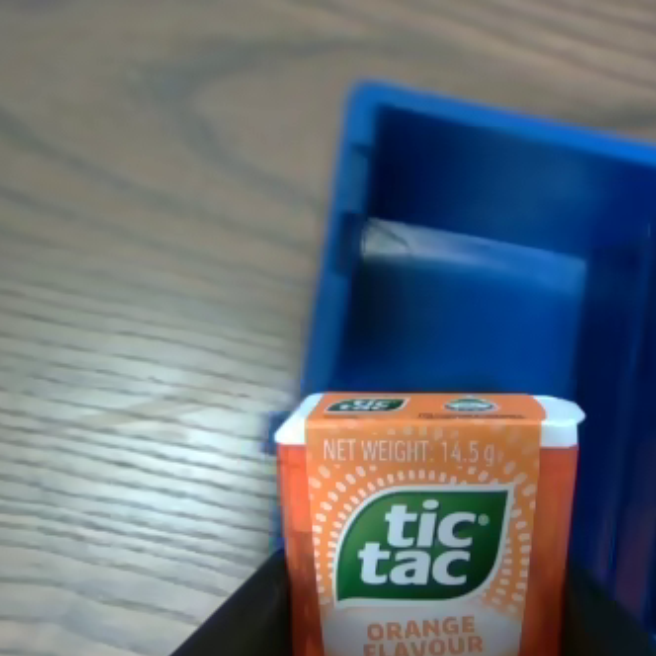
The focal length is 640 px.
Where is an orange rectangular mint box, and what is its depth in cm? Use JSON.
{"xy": [429, 475], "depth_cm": 7.8}
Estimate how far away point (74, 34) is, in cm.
22.1
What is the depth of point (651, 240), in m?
0.189
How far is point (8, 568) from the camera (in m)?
0.204
